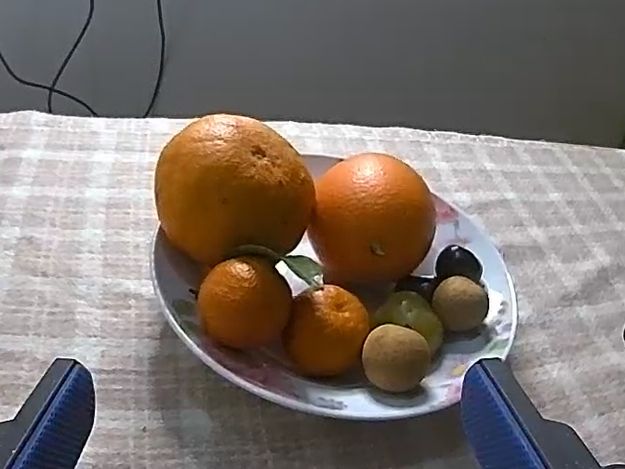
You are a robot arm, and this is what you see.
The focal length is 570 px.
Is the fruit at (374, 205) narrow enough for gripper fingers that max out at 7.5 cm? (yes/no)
Yes.
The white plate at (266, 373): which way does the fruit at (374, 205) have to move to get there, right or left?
Left.
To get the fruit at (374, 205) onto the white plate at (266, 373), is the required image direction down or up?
Down.
